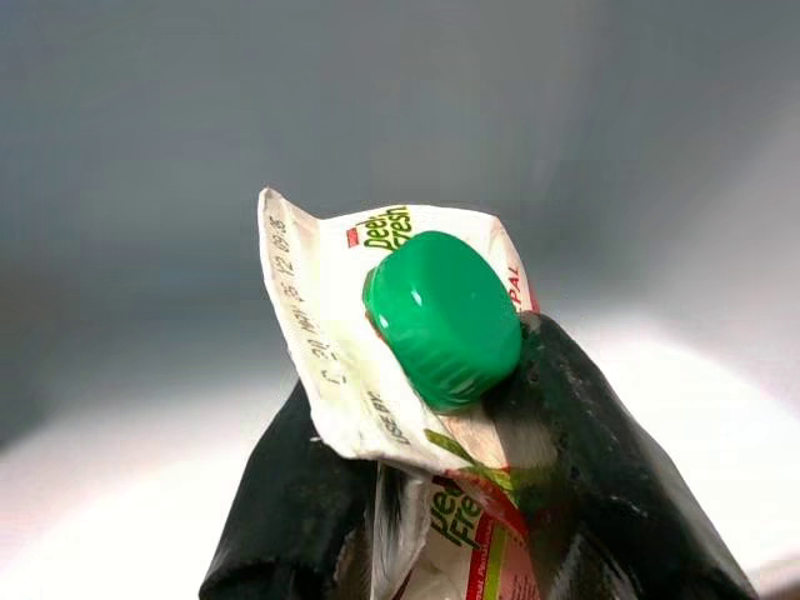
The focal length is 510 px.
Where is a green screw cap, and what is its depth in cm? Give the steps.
Location: (443, 319)
Edge pixels: (400, 247), (490, 386)
Span in pixels = sqrt((490 - 400)^2 + (386 - 247)^2) = 166 px
Actual span ≈ 2.7 cm
Distance from the camera = focal length * actual span / span in pixels = 510 * 2.7 / 166 = 8.3 cm
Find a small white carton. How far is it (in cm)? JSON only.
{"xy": [374, 361], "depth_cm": 7.7}
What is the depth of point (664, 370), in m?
0.183
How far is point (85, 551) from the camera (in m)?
0.134
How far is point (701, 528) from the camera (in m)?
0.060
